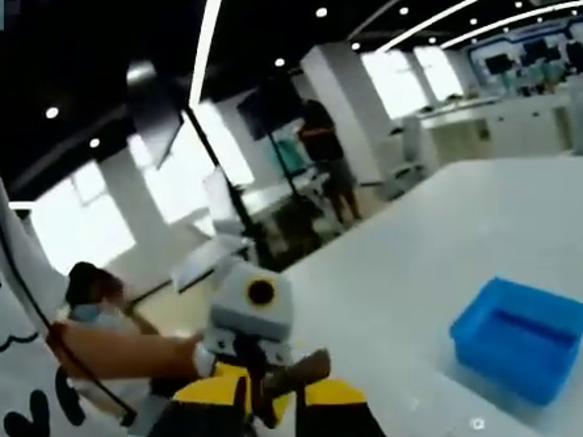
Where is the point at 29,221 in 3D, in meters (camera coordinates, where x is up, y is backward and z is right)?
(0.063, -3.042, -4.229)

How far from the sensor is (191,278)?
783 millimetres

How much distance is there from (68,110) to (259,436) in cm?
376.1

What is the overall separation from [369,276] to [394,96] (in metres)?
4.883

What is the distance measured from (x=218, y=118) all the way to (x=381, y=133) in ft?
8.436

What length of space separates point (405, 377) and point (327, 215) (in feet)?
7.124

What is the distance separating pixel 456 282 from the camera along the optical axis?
1.403 ft

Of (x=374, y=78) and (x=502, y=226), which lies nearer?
(x=502, y=226)

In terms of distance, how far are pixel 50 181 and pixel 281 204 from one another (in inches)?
150.47

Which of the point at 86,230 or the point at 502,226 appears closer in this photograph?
the point at 502,226

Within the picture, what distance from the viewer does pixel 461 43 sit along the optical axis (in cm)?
451.9

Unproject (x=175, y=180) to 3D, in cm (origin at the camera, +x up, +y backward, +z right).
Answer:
(60.4, -397.8, -176.1)

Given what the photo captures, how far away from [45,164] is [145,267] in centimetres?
238.9

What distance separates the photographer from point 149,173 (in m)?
3.823

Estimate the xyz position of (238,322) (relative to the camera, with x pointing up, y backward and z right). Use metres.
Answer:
(-0.093, -0.234, -0.047)

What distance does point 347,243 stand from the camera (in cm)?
81.2

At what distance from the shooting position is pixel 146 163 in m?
3.793

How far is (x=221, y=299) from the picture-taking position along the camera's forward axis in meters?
0.237

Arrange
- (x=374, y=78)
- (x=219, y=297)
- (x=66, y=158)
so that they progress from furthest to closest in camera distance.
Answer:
(x=374, y=78)
(x=66, y=158)
(x=219, y=297)

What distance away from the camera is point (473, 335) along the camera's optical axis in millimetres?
301

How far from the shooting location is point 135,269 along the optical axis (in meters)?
3.845

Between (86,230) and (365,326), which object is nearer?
(365,326)

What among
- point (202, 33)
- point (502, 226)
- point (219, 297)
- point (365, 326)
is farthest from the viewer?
point (202, 33)
